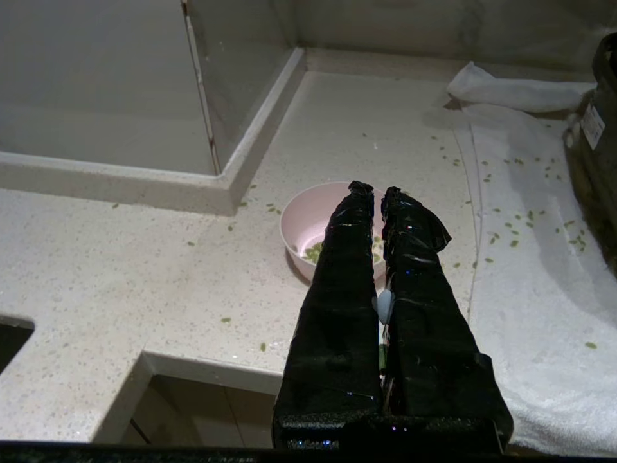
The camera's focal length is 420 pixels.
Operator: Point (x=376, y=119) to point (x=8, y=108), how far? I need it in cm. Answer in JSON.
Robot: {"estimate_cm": 45}
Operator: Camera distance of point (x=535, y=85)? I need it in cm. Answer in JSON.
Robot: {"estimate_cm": 64}
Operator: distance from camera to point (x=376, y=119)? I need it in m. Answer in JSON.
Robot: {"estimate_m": 0.63}
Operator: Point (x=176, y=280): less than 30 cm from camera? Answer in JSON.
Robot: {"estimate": false}
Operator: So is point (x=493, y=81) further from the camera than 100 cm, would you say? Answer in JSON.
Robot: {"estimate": false}
